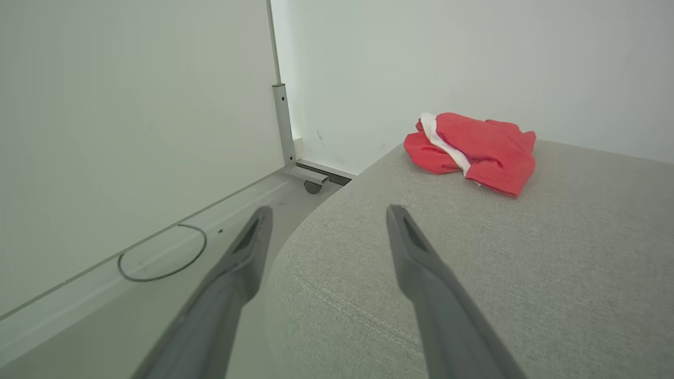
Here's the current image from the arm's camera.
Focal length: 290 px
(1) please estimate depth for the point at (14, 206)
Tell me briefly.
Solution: The range from the camera to the point at (14, 206) is 508 mm.
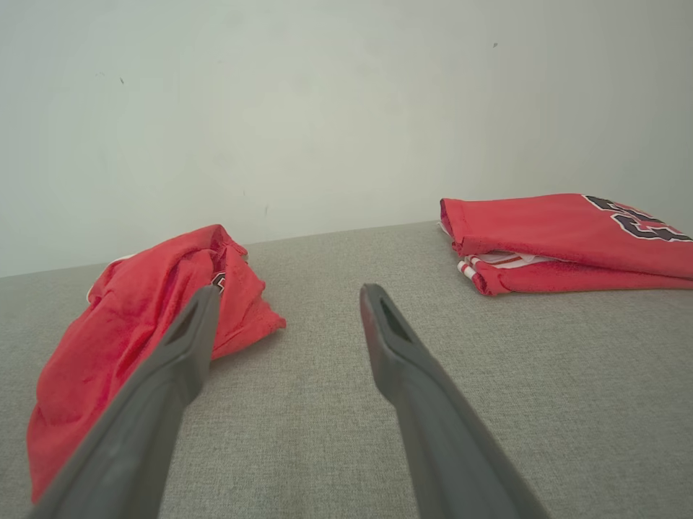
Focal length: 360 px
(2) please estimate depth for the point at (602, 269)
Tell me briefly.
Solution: The range from the camera to the point at (602, 269) is 309 mm.
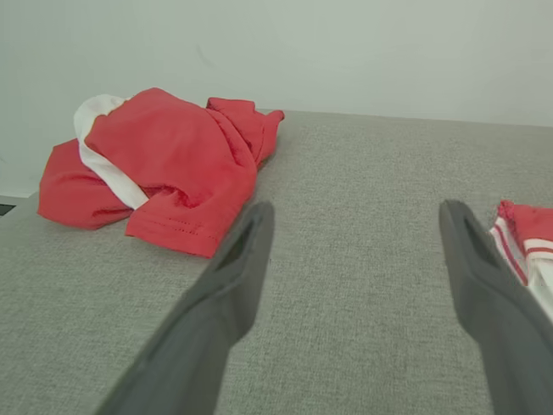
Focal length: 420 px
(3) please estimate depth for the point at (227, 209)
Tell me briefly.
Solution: The range from the camera to the point at (227, 209) is 288 mm.
